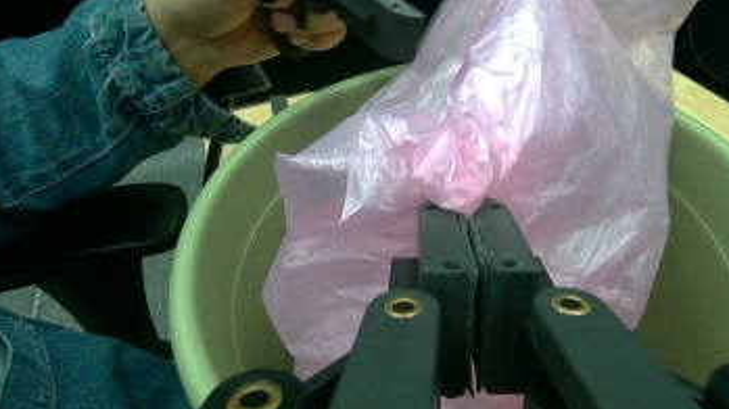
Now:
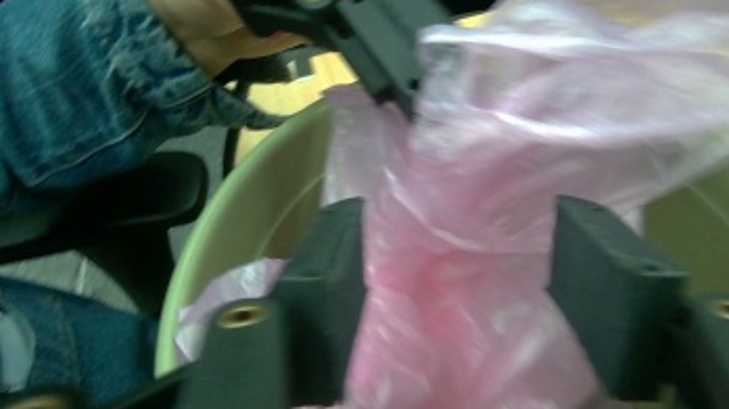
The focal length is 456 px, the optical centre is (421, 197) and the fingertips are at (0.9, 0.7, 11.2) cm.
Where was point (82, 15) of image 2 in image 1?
[85, 37]
